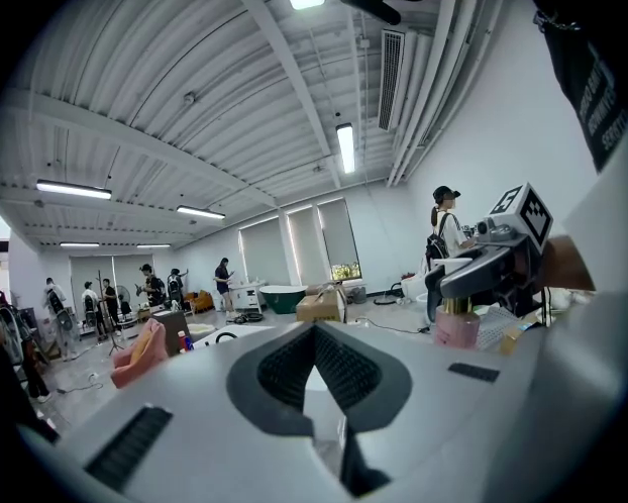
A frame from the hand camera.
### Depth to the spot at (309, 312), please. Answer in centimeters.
244.7

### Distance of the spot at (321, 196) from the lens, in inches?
155.8

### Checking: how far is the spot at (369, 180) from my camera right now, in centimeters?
327.7

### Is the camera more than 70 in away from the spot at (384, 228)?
Yep

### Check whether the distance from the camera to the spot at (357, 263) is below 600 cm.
Yep

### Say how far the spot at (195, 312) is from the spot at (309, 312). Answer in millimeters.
4744

